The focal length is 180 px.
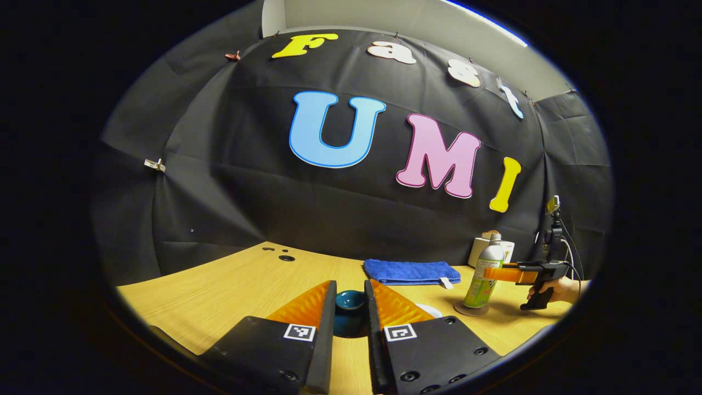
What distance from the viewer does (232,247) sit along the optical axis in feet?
1.755

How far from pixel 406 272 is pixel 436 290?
119 mm

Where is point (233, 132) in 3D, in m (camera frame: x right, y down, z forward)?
(-0.445, -0.289, 0.504)

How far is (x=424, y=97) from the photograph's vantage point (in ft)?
1.873

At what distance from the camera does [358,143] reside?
55.9cm

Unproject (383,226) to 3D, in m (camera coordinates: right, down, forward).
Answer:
(0.113, 0.108, 0.602)

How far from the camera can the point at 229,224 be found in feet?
1.760

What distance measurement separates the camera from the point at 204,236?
499mm

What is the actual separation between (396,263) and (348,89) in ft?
2.470

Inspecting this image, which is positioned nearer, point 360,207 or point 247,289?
point 247,289

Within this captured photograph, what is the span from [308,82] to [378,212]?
62.8cm

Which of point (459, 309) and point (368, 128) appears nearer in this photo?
point (459, 309)

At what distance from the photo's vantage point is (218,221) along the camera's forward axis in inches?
20.25

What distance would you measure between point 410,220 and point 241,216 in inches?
24.97

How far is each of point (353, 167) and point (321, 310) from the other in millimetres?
525

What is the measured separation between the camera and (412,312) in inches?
3.00

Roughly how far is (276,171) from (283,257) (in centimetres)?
32.5

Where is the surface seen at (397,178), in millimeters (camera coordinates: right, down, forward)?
(160, -83, 584)

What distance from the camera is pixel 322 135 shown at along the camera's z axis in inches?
21.48

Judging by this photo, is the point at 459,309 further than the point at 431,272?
No

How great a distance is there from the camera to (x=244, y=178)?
0.535 m
